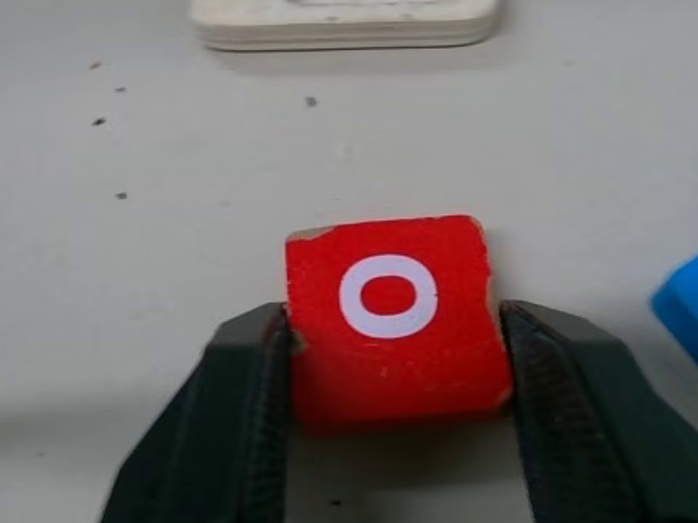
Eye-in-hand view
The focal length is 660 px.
(1) Find the distance between the surface at (436, 451) and the camera.
A) 17.0 centimetres
B) 10.5 centimetres
C) 6.5 centimetres
D) 4.1 centimetres
Solution: B) 10.5 centimetres
(2) I'd like the distance from the camera to the surface at (268, 396).
A) 4.4 centimetres
B) 7.5 centimetres
C) 12.7 centimetres
Solution: B) 7.5 centimetres
(3) the depth at the surface at (500, 498)?
A) 7.2 centimetres
B) 10.0 centimetres
C) 14.1 centimetres
D) 5.1 centimetres
Solution: B) 10.0 centimetres
(4) the depth at the surface at (635, 328)?
A) 11.3 centimetres
B) 6.8 centimetres
Solution: A) 11.3 centimetres
